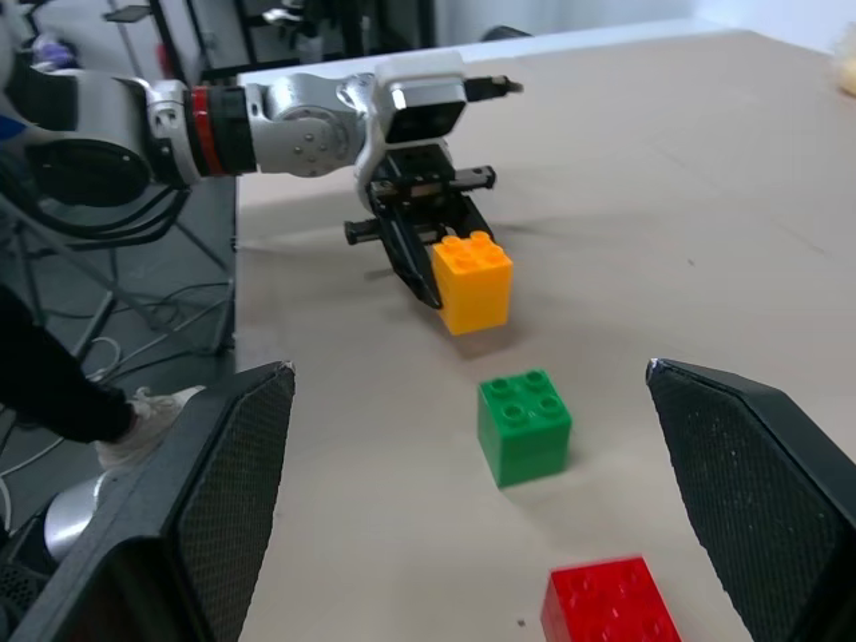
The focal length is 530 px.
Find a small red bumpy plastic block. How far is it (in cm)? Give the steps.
Position in the image: (610, 601)
Edge pixels: (545, 599), (662, 599)
Apparent size = 662 − 545 = 117 px
Physical size ≈ 3.4 cm
Distance = focal length × physical size / apparent size = 530 × 3.4 / 117 = 15.4 cm
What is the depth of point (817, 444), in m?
0.07
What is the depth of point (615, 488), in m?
0.22
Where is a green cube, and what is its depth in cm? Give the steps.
Position in the image: (524, 417)
Edge pixels: (512, 377), (537, 476)
Apparent size = √((537 − 512)² + (476 − 377)²) = 102 px
Physical size ≈ 4.2 cm
Distance = focal length × physical size / apparent size = 530 × 4.2 / 102 = 21.8 cm
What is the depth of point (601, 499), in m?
0.22
